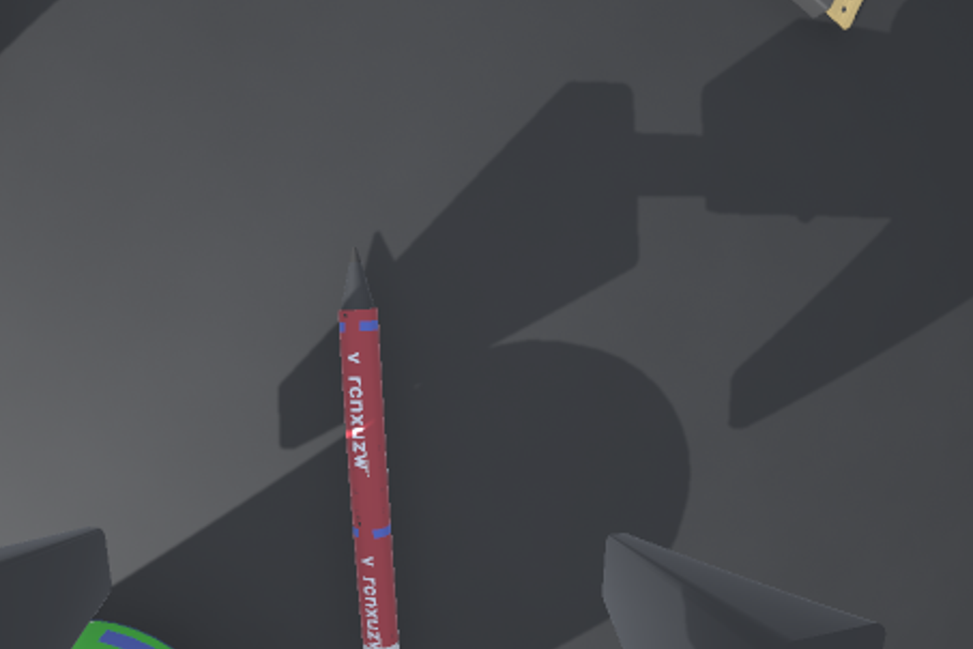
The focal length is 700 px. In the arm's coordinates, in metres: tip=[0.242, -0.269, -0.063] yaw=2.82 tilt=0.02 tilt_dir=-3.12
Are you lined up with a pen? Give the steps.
Pen: at (368, 473)
Where the gripper would land: (356, 527)
Error right in the picture ~ 0.004 m
Error up in the picture ~ 0.014 m
Picture right, in the arm's axes = (cos(yaw), sin(yaw)) = (cos(2.82), sin(2.82)) = (-0.949, 0.316)
Picture up, in the arm's axes = (-sin(yaw), cos(yaw)) = (-0.316, -0.949)
Move = error right * picture right + error up * picture up = 0.004 * (-0.949, 0.316) + 0.014 * (-0.316, -0.949) = (-0.008, -0.012) m
Target = tip + move = (0.242, -0.269) + (-0.008, -0.012) = (0.234, -0.281) m
Length of the move = sqrt((-0.008)**2 + (-0.012)**2) = 0.014 m
Lined up (within 0.02 m)? 0.014 < 0.02, so yes
